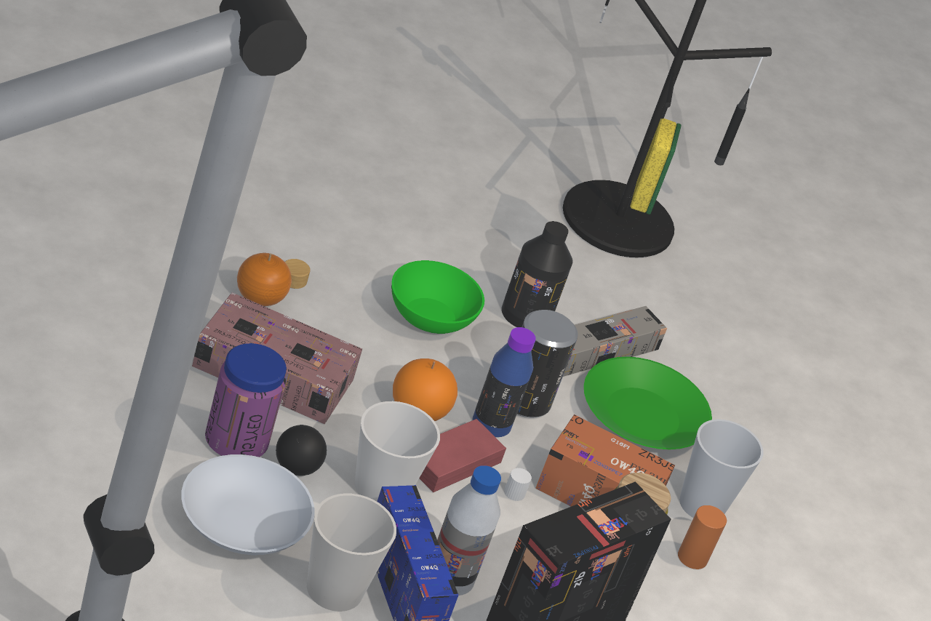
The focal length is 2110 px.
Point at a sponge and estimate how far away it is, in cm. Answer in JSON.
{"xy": [655, 166], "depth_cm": 260.0}
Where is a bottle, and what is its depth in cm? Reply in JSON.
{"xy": [506, 383], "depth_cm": 244.4}
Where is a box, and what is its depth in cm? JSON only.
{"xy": [297, 344], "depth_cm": 245.5}
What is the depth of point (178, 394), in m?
1.867
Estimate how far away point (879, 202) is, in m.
3.107
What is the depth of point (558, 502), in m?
2.439
